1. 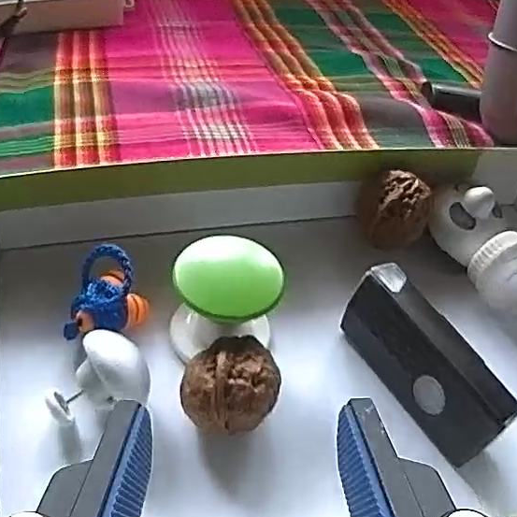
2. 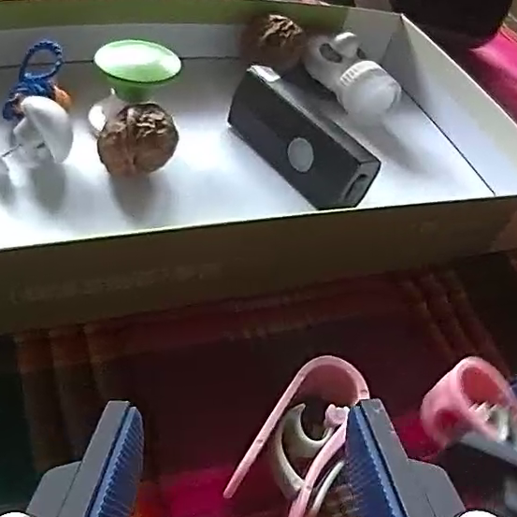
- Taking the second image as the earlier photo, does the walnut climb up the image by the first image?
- No
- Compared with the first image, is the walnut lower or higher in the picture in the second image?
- Higher
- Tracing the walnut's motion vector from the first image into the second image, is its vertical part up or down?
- Up
